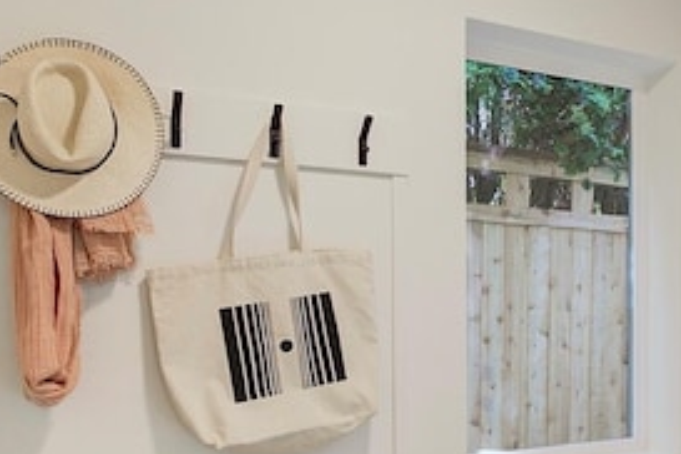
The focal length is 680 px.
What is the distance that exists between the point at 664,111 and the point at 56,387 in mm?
1841

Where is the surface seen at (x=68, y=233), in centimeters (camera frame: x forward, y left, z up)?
(136, 49, -2)

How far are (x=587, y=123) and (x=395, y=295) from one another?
944 millimetres

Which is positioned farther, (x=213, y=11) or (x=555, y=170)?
(x=555, y=170)

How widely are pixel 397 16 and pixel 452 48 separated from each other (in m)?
0.16

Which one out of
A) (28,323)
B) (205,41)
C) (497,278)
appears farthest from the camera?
(497,278)

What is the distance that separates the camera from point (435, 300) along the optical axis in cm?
164

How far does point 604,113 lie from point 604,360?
78cm

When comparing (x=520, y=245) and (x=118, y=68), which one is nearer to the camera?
(x=118, y=68)

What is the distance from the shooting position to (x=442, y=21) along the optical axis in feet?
5.75

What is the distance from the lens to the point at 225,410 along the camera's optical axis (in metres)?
1.40

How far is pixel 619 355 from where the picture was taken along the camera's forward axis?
2020 mm

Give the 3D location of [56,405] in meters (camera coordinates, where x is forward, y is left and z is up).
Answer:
(1.36, 0.54, -0.35)

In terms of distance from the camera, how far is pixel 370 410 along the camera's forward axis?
1467 millimetres

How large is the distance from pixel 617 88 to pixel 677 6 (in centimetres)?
29

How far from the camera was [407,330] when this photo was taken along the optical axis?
161 cm

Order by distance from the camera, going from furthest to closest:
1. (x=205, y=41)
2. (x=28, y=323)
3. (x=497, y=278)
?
(x=497, y=278)
(x=205, y=41)
(x=28, y=323)

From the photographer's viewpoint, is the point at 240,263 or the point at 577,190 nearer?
the point at 240,263

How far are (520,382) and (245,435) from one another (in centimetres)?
88

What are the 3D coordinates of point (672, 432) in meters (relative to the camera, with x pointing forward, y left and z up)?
(1.93, -1.05, -0.64)

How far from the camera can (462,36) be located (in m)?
1.76

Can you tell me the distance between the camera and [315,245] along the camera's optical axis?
155 centimetres

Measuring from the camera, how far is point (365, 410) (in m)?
1.47
